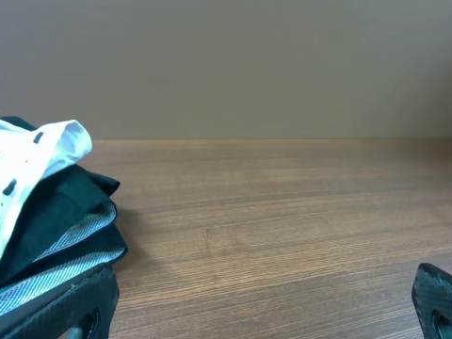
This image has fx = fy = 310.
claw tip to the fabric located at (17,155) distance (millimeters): 263
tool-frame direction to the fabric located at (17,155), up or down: down
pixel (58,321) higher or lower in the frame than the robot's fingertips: lower
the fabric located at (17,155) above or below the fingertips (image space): above
